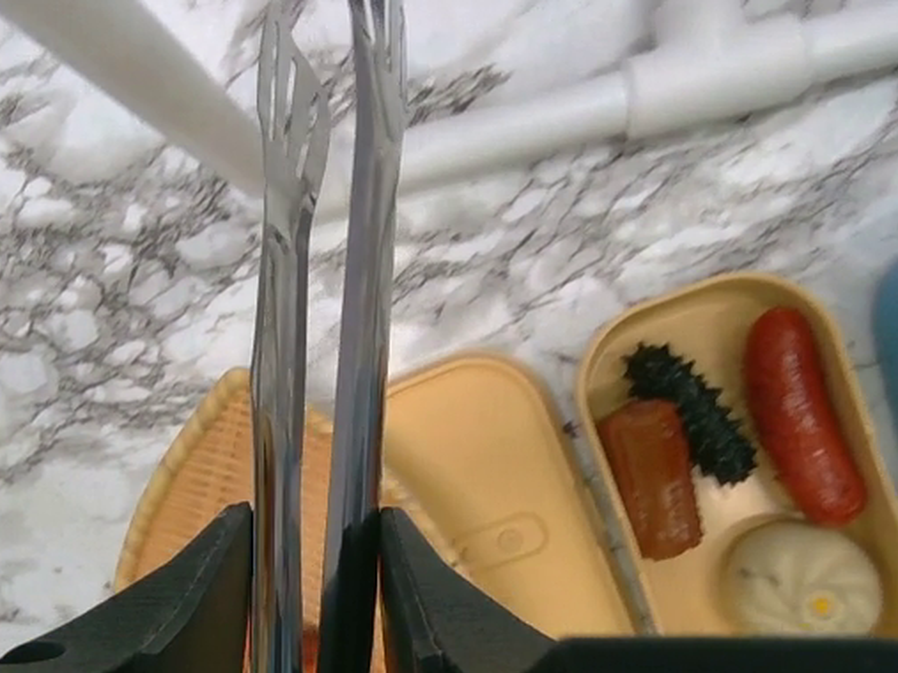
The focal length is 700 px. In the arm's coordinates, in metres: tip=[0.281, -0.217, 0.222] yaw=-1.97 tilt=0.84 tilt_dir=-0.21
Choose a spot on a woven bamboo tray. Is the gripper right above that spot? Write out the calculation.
Woven bamboo tray: pixel (202, 477)
Going straight down, the gripper lands at: (415, 450)
Offset right in the image ≈ -0.108 m
Offset up in the image ≈ -0.015 m
Image right, in the arm's axes = (cos(yaw), sin(yaw)) = (cos(-1.97), sin(-1.97)) = (-0.389, -0.921)
Image up, in the arm's axes = (-sin(yaw), cos(yaw)) = (0.921, -0.389)
Move = offset right × image right + offset up × image up = -0.108 × (-0.389, -0.921) + (-0.015) × (0.921, -0.389) = (0.028, 0.105) m
Target = tip + move = (0.281, -0.217) + (0.028, 0.105) = (0.309, -0.112) m
Distance to move = √(0.028² + 0.105²) = 0.109 m
Lined up (within 0.02 m)? 0.109 ≥ 0.02, so no
